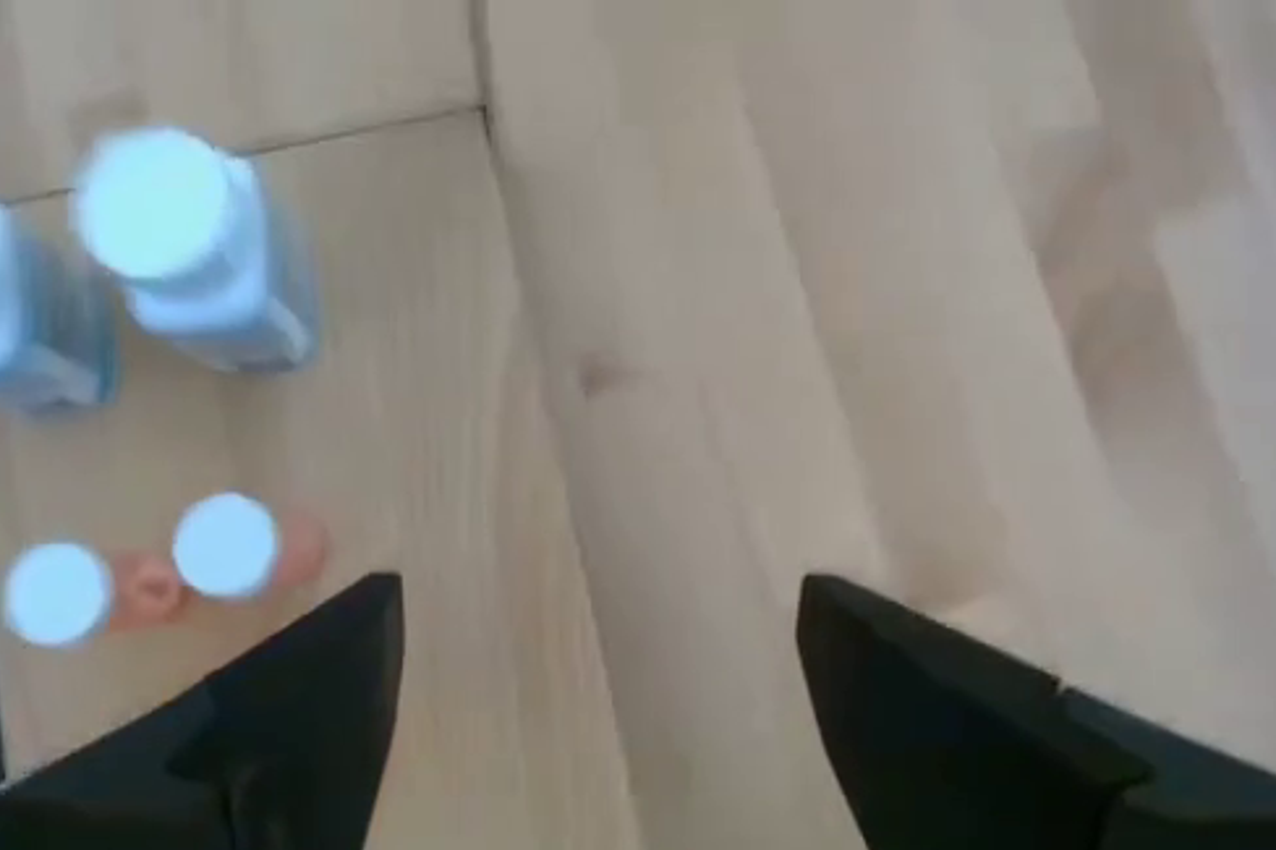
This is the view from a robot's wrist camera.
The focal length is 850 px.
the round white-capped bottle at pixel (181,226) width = 4.6 cm
